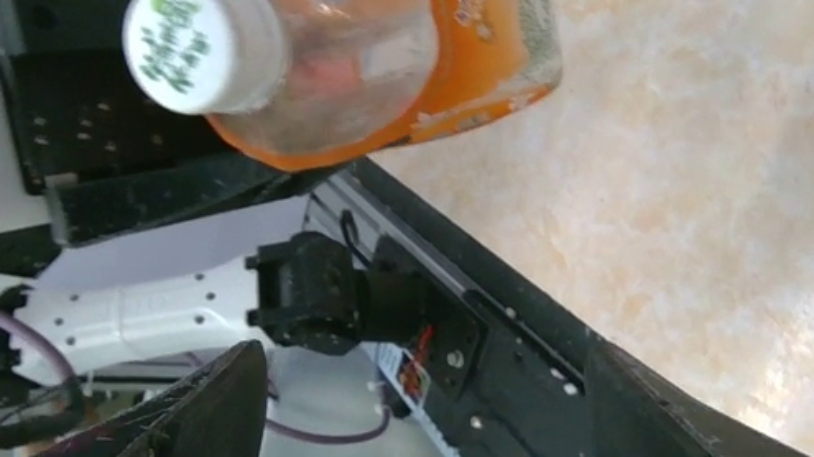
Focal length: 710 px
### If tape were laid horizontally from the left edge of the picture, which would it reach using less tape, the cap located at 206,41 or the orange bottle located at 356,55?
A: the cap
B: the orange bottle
A

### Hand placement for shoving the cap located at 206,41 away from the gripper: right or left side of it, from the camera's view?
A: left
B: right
B

